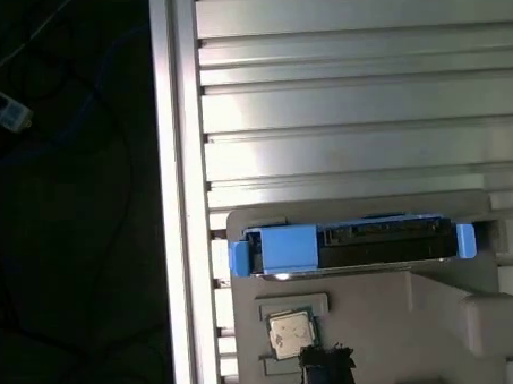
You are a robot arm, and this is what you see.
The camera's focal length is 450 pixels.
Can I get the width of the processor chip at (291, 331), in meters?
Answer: 0.035
